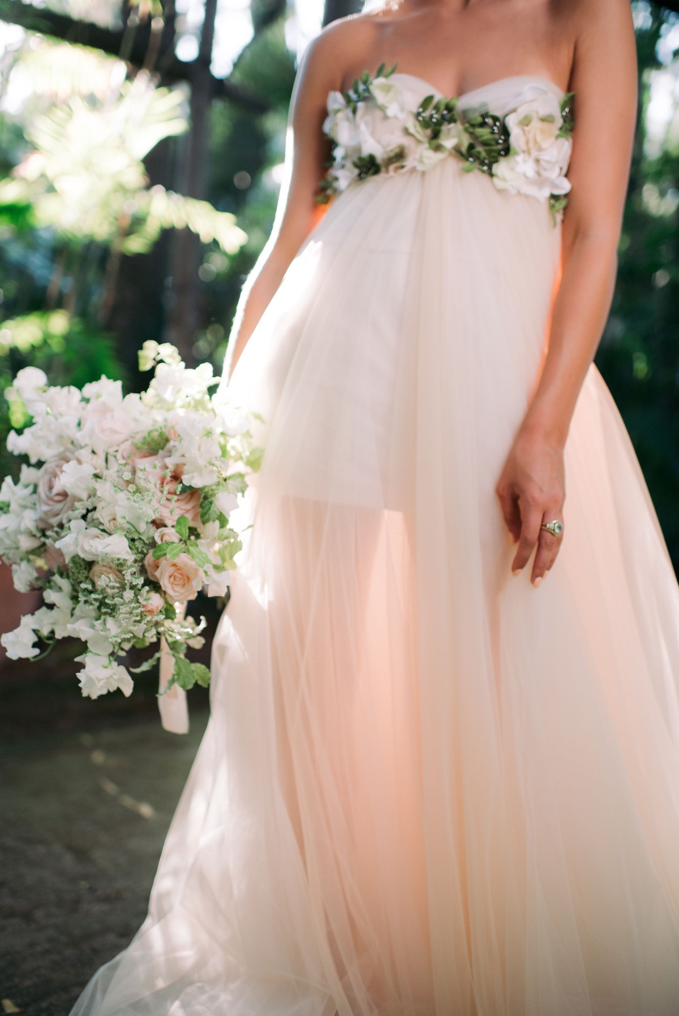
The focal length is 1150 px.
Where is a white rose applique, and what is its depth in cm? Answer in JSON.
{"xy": [537, 148], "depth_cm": 127.3}
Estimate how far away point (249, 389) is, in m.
1.364
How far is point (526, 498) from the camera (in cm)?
117.1
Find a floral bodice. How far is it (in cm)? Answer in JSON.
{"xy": [445, 132], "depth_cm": 129.8}
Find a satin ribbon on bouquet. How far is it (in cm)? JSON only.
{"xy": [175, 693], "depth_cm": 131.2}
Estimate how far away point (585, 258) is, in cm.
125.4
